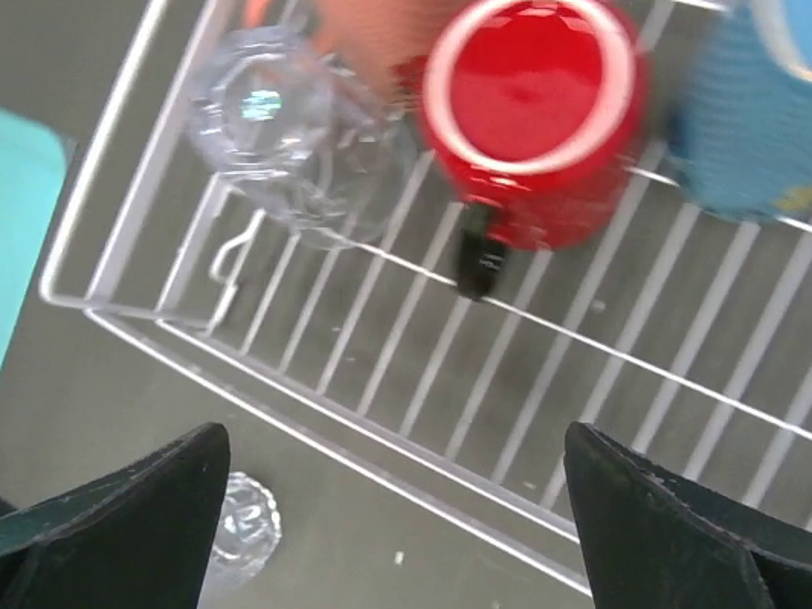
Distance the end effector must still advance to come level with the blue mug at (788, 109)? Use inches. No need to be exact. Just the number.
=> 4
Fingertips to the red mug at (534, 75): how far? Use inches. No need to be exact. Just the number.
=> 6
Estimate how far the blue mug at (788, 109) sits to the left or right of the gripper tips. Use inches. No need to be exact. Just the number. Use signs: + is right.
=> 5
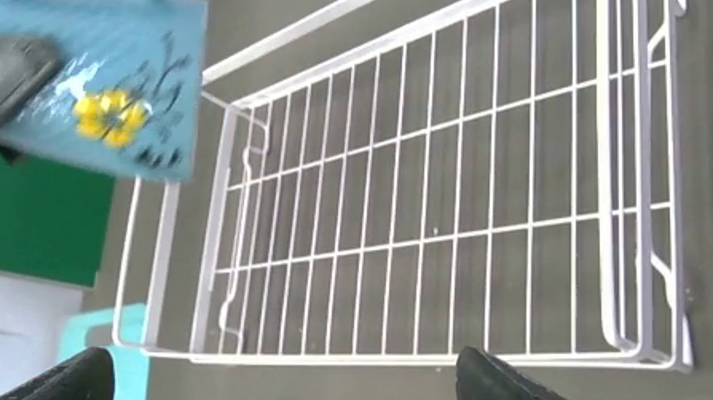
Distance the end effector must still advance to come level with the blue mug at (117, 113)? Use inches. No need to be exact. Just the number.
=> 5
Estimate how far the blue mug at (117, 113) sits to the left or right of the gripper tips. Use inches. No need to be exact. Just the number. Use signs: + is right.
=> -3
